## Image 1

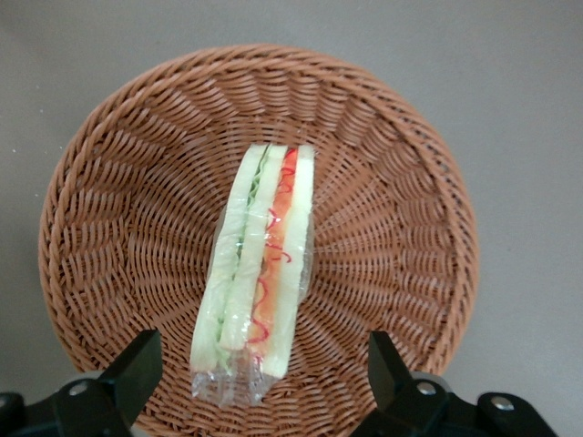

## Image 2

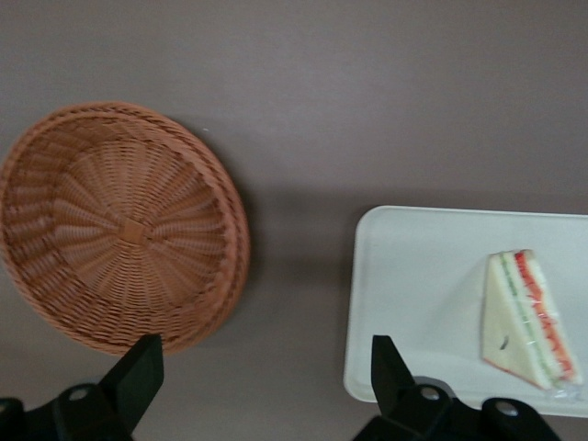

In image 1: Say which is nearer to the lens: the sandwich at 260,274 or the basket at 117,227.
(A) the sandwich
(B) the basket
A
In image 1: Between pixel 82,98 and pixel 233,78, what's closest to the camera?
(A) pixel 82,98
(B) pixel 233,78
B
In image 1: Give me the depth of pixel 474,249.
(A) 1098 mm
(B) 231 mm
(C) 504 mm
B
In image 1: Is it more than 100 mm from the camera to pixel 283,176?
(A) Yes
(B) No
A
